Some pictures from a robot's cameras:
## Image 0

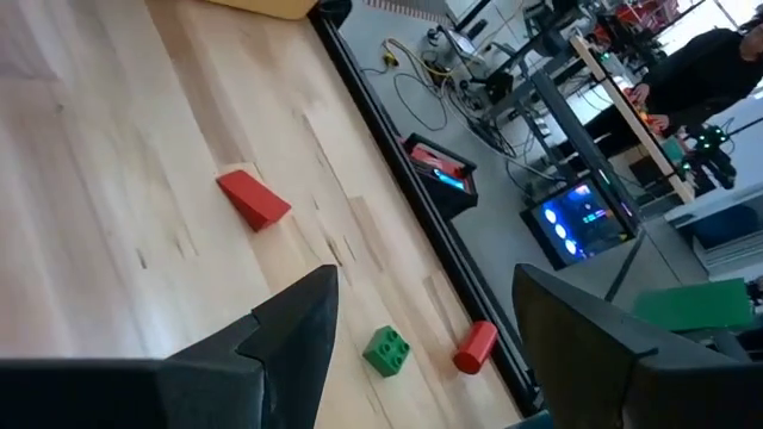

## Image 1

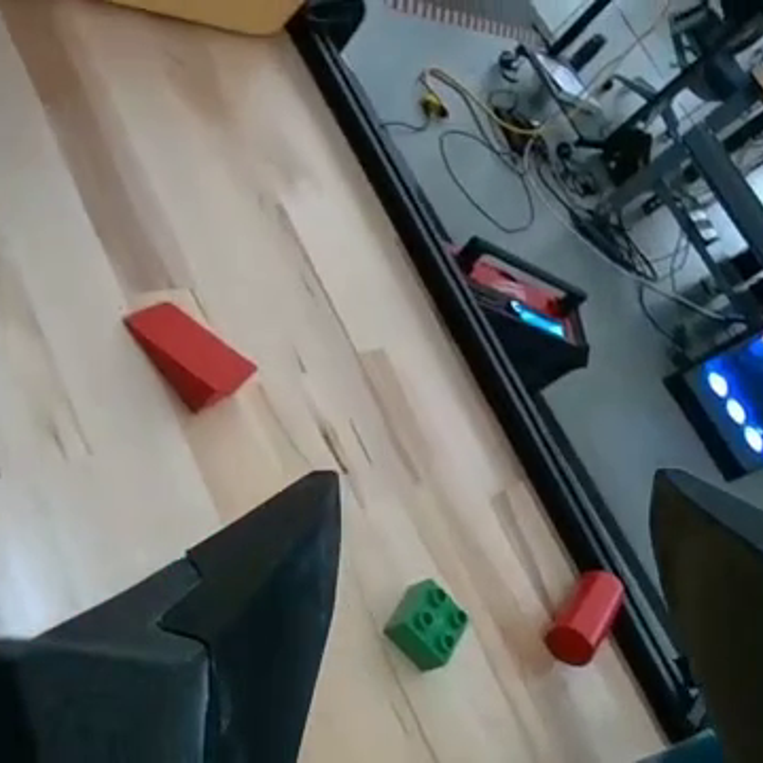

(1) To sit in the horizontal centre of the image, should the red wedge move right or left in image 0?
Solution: right
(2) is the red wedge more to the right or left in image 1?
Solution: left
